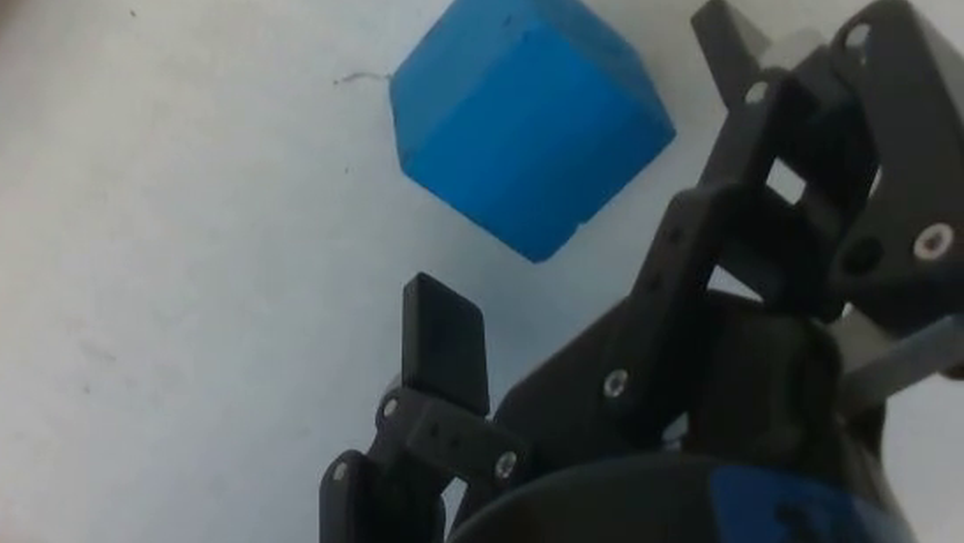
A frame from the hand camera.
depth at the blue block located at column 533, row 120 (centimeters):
25.3
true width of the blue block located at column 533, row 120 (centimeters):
6.7
